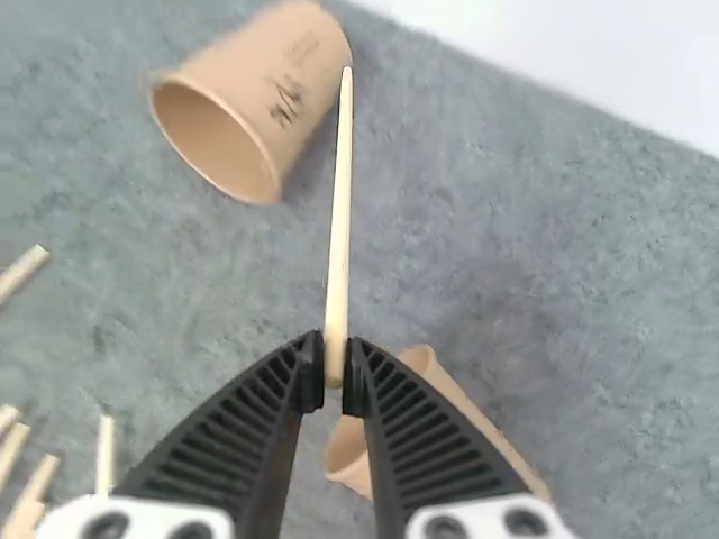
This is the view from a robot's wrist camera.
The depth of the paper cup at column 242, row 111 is 8.8 in.
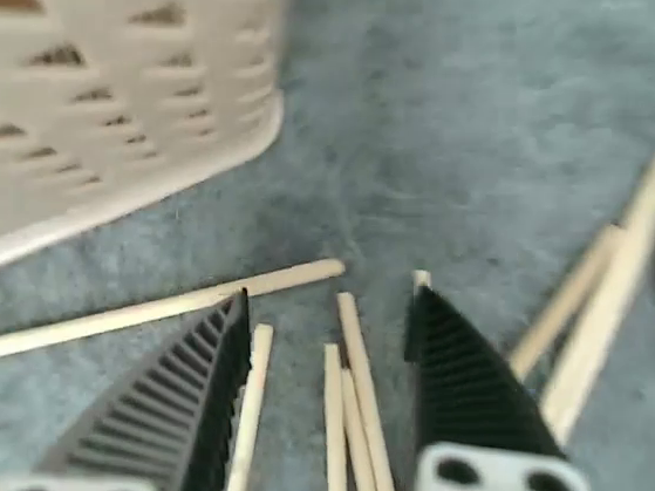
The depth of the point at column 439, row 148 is 6.9 in.
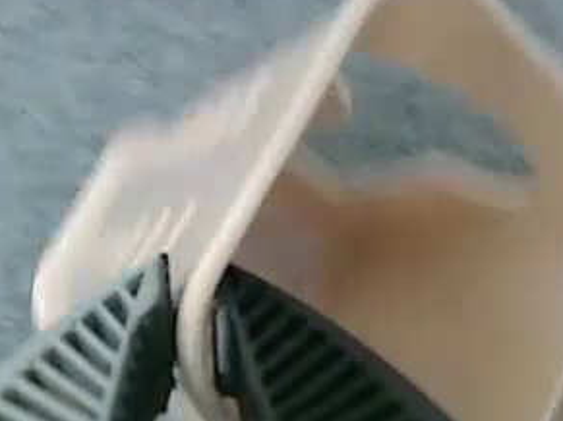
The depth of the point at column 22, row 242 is 12.5 in.
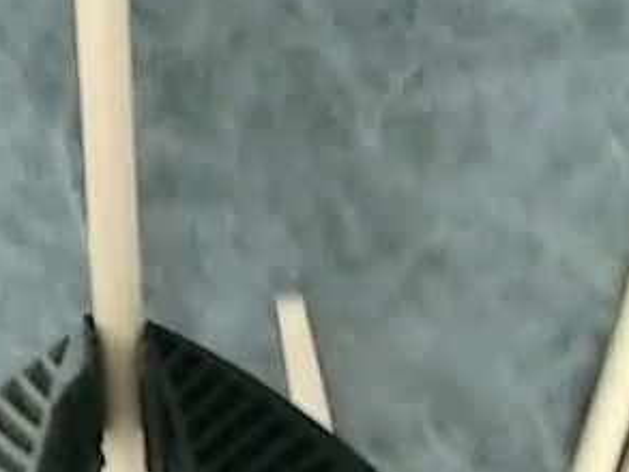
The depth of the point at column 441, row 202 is 5.7 in.
